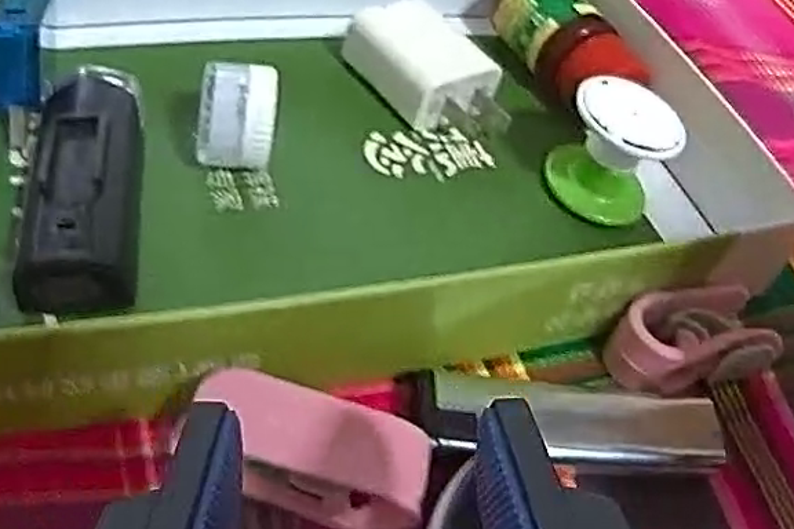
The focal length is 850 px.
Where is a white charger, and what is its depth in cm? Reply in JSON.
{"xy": [422, 65], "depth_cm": 24.6}
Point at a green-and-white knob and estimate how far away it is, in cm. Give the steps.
Pixel: (609, 149)
Endpoints: (572, 211), (650, 89)
Apparent size = sqrt((650 - 572)**2 + (211 - 89)**2) = 145 px
Actual size ~ 4.3 cm
Distance = focal length * actual size / apparent size = 850 * 4.3 / 145 = 25.2 cm
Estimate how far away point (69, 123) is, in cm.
19.5
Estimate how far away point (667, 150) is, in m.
0.224
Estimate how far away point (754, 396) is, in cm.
20.9
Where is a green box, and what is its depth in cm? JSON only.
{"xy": [137, 357], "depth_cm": 15.2}
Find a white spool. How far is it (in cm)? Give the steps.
Pixel: (240, 110)
Endpoints: (231, 171), (242, 64)
Apparent size = sqrt((242 - 231)**2 + (171 - 64)**2) = 108 px
Actual size ~ 2.8 cm
Distance = focal length * actual size / apparent size = 850 * 2.8 / 108 = 22.0 cm
